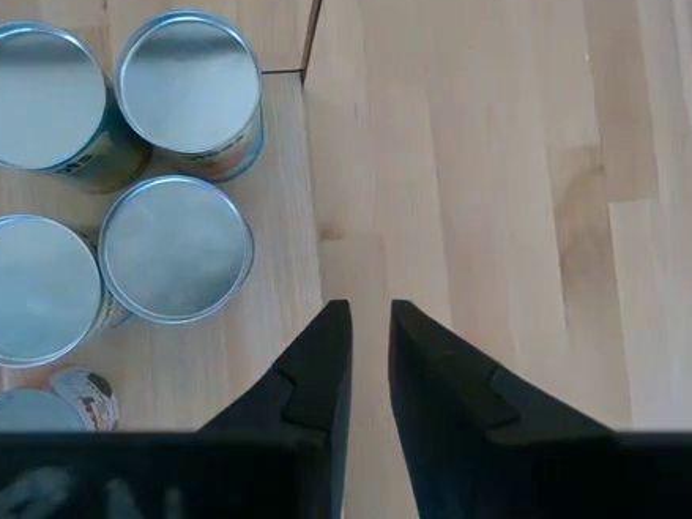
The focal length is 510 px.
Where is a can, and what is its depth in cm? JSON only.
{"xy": [188, 76], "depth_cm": 24.2}
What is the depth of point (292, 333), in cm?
33.9
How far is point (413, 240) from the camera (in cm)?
39.4
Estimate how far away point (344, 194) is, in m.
0.389
